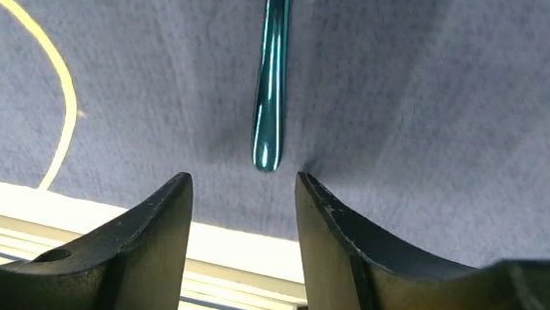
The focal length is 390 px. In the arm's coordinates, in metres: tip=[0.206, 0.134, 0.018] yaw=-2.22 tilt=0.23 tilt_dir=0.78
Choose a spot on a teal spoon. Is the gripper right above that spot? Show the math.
Teal spoon: at (267, 144)
Where the gripper would land: (245, 167)
Offset right in the picture ≈ 0.008 m
Offset up in the picture ≈ 0.020 m
Picture right, in the arm's axes = (cos(yaw), sin(yaw)) = (cos(-2.22), sin(-2.22)) = (-0.605, -0.797)
Picture up, in the arm's axes = (-sin(yaw), cos(yaw)) = (0.797, -0.605)
Move = offset right × picture right + offset up × picture up = 0.008 × (-0.605, -0.797) + 0.020 × (0.797, -0.605) = (0.011, -0.018) m
Target = tip + move = (0.206, 0.134) + (0.011, -0.018) = (0.217, 0.116) m
Length of the move = √(0.011² + (-0.018)²) = 0.021 m
Lined up (within 0.02 m)? 0.021 ≥ 0.02, so no
